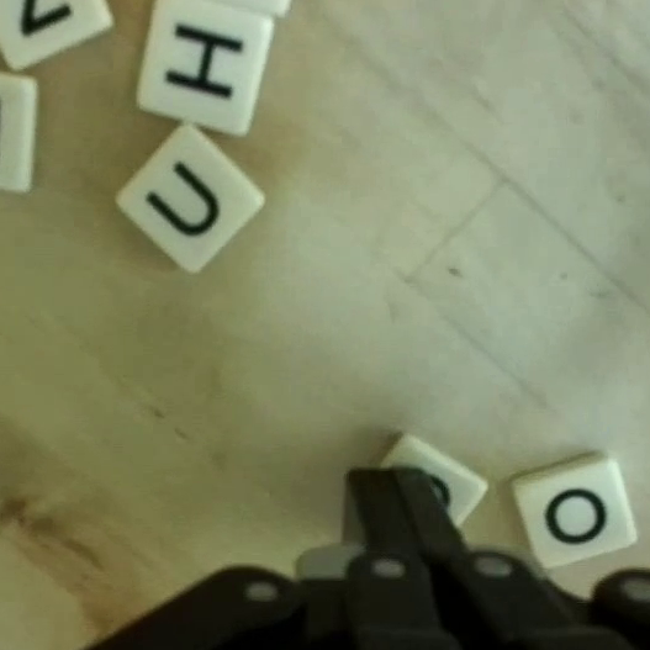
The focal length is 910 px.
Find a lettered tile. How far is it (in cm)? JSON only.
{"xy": [188, 197], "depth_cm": 15.3}
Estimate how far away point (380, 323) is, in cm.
16.3
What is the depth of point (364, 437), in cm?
17.1
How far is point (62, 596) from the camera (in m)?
0.192
